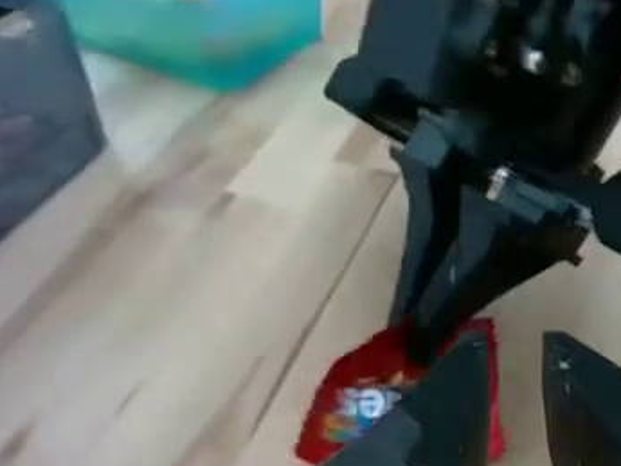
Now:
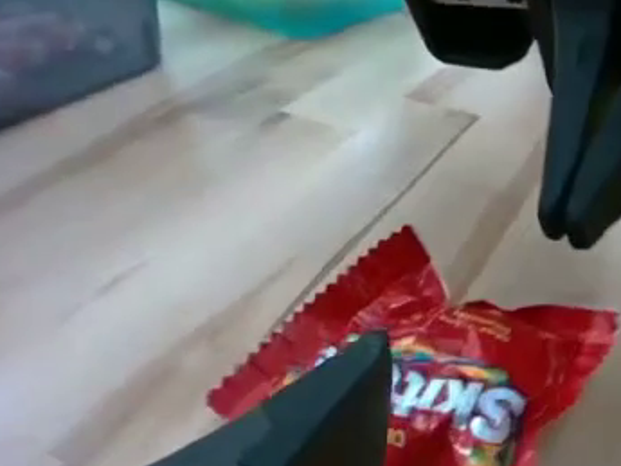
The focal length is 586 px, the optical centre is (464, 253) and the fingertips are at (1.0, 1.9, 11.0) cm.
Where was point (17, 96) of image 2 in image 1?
out of view
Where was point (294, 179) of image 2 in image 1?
[249, 272]
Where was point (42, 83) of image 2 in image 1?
[10, 195]
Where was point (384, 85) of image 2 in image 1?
[312, 145]
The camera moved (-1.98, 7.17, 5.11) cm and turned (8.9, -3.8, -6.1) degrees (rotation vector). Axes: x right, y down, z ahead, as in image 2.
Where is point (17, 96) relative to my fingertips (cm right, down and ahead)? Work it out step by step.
In image 1: out of view, so can't triangulate
Estimated depth ≈ 24.7 cm
Right of the camera ≈ -19.1 cm
Down from the camera ≈ -6.7 cm
Offset = (right, down, depth) - fingertips = (-19.1, -6.7, 24.7) - (1.0, 1.9, 11.0) = (-20.1, -8.6, 13.7) cm
If I closed now, would that point be between the fingertips? no
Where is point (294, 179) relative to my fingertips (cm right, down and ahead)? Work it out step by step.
In image 1: (249, 272)
Lens distortion: small
With the camera's turn undone = (249, 272) rotated by (-8.9, 3.8, 6.1) degrees = (284, 342)
Shift in y = 342 - 179 = 163 px
Pixels from centre = 342 - 253 = 89 px
Depth = (focal length · move down - pixels from centre · move ahead) / shift = (586 · 7.17 - 89 · 5.11) / 163 = (4201.62 - 454.79) / 163 = 3746.83 / 163 = 23.0 cm
Right of the camera = (x - centre x) · depth / focal length = (294 - 464) · 23.0 / 586 = -6.7 cm
Down from the camera = (y - centre y) · depth / focal length = (179 - 253) · 23.0 / 586 = -2.9 cm
Offset = (right, down, depth) - fingertips = (-6.7, -2.9, 23.0) - (1.0, 1.9, 11.0) = (-7.7, -4.8, 12.0) cm
If I closed now, would that point be between the fingertips? no
